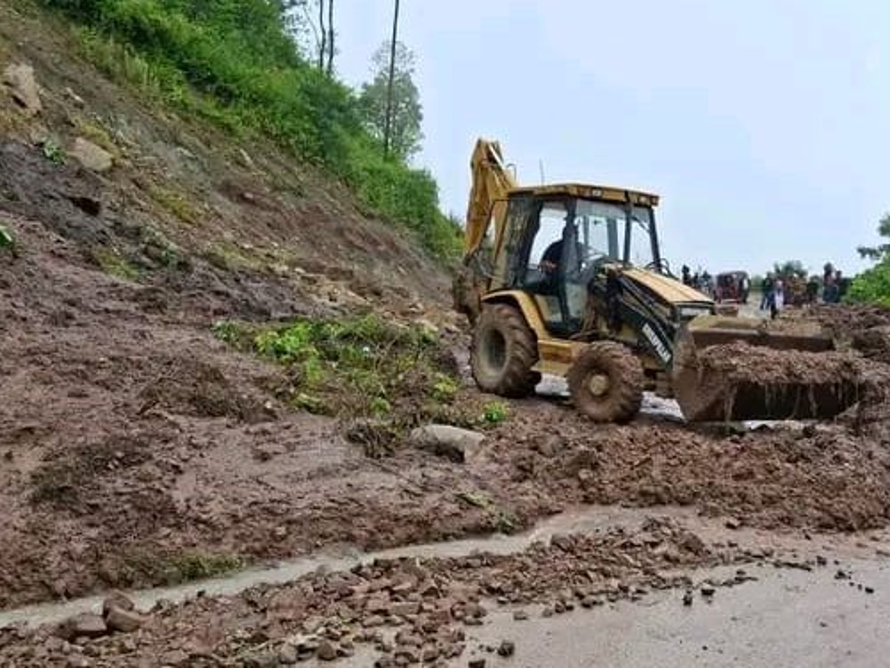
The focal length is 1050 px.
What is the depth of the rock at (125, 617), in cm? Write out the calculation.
Opposite edges: (100, 617), (145, 617)
Physical size: about 19.8 cm
Size in the image = 145 - 100 = 45 px
Depth = focal length * physical size / size in the image = 1050 * 19.8 / 45 = 462.0 cm
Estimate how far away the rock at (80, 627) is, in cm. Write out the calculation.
Opposite edges: (58, 627), (107, 625)
Physical size: about 21.4 cm
Size in the image = sqrt((107 - 58)^2 + (627 - 625)^2) = 49 px
Depth = focal length * physical size / size in the image = 1050 * 21.4 / 49 = 458.6 cm
